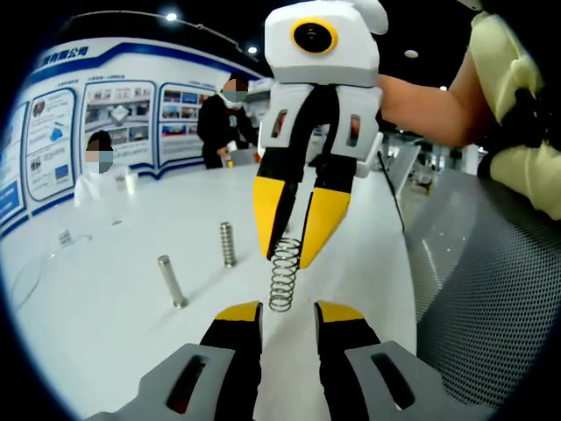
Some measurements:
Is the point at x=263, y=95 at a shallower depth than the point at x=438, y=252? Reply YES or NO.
NO

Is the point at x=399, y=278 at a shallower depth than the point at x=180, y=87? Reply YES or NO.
YES

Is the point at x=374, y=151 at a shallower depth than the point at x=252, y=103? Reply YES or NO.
YES

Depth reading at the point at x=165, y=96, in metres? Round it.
1.6

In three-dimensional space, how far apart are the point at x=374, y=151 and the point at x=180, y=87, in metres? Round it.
2.7

